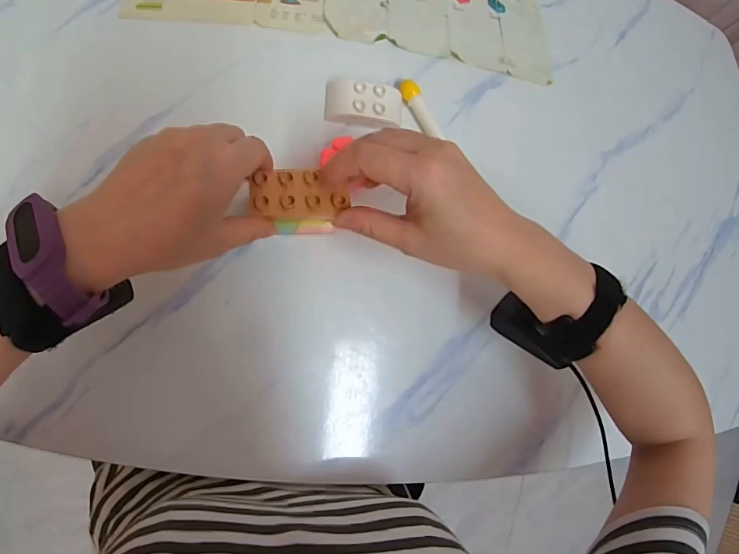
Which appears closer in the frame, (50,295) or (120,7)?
(50,295)

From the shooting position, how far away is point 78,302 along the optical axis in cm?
18.2

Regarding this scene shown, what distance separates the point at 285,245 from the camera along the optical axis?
13.65 inches

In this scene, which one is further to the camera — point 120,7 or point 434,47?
point 434,47

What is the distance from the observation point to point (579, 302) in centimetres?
27.4

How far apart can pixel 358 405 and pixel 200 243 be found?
0.182m

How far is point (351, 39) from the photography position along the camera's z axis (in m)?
0.374

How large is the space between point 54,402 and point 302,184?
0.801 feet

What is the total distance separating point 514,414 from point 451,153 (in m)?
0.238

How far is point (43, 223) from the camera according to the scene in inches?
7.02

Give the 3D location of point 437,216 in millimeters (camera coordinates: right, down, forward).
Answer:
(38, -32, 259)

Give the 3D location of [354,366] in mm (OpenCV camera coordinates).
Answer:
(-10, 65, 350)

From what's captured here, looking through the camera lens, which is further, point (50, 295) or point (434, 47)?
point (434, 47)

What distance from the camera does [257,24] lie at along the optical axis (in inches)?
13.98

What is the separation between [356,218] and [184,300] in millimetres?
139

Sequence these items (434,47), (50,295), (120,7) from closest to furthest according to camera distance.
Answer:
(50,295) < (120,7) < (434,47)

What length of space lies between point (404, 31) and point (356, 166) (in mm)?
202

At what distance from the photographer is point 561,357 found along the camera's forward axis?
1.007 feet

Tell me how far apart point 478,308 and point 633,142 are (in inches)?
10.98

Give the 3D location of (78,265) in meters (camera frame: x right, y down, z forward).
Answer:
(-0.129, -0.004, 0.185)

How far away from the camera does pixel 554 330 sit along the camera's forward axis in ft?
0.963

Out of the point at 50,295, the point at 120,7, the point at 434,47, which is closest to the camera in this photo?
the point at 50,295

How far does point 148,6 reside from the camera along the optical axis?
0.329 meters
